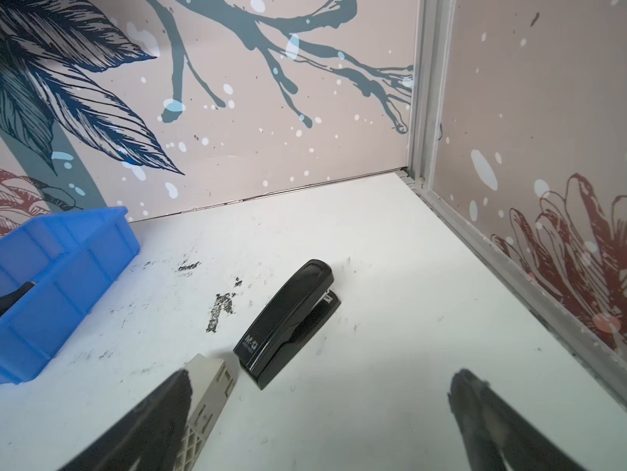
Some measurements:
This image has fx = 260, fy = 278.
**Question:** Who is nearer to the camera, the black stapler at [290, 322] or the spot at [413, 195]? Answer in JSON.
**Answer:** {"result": "black stapler at [290, 322]"}

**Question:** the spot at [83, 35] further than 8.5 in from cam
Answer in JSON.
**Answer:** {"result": true}

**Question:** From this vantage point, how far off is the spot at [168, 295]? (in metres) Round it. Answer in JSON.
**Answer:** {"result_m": 0.31}

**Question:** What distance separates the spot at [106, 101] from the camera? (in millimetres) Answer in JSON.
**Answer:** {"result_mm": 403}

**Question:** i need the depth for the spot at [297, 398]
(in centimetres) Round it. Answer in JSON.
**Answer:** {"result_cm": 20}

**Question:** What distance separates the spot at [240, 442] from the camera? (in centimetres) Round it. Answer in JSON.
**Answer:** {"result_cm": 18}

